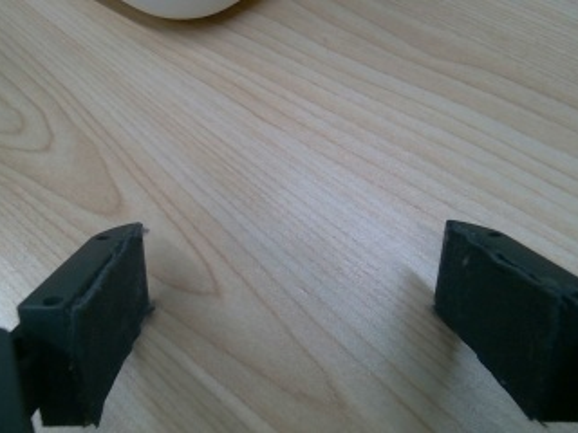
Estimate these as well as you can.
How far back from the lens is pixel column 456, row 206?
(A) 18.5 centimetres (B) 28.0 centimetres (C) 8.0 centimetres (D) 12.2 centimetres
D

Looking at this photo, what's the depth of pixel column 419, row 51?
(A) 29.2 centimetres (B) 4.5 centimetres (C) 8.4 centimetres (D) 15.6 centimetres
D

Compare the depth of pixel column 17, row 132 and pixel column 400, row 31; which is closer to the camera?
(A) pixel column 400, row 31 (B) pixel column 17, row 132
B

